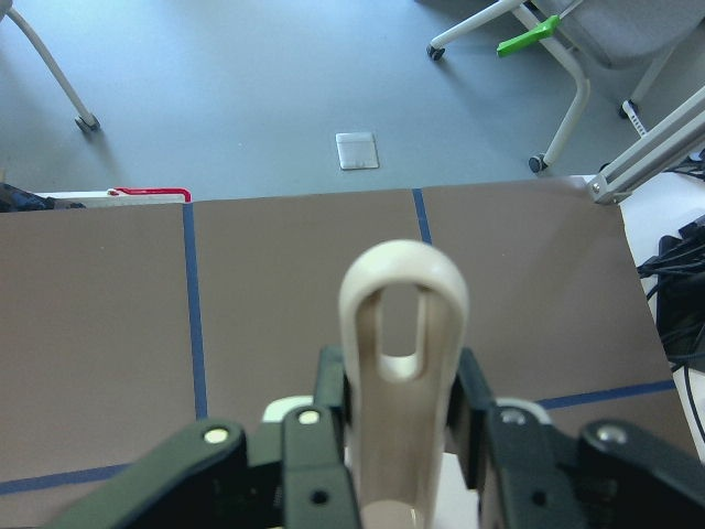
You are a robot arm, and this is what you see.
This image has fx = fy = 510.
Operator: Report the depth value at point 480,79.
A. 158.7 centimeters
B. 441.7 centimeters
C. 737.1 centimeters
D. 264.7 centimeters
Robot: A
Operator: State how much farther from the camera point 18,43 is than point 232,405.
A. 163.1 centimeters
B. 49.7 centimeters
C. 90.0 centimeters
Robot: C
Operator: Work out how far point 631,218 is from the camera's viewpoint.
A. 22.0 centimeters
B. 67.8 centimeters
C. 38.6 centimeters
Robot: B
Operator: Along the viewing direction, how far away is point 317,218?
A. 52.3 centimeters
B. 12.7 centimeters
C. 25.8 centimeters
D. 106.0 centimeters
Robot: A
